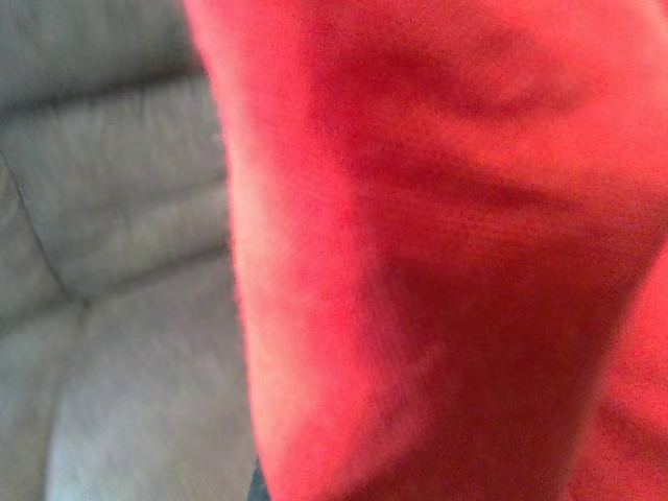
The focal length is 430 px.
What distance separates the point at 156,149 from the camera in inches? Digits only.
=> 27.9
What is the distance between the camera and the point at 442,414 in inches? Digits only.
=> 2.1
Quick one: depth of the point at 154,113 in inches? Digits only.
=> 27.7
